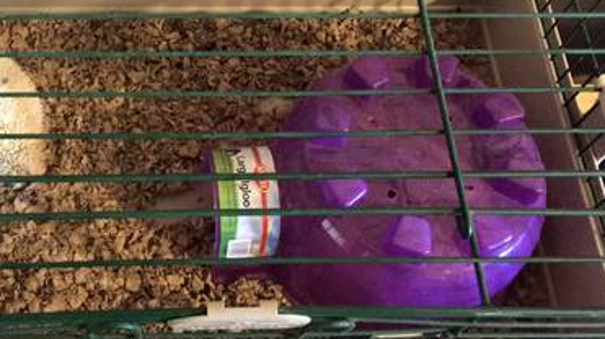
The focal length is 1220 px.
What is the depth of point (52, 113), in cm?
125.0
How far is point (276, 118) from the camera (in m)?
1.26
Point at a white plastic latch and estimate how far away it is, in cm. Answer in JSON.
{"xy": [240, 318], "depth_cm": 87.4}
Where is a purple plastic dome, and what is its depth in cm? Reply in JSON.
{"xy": [403, 193], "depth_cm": 111.5}
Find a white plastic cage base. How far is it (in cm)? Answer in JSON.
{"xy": [170, 0], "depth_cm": 131.5}
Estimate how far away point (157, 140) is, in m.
1.25
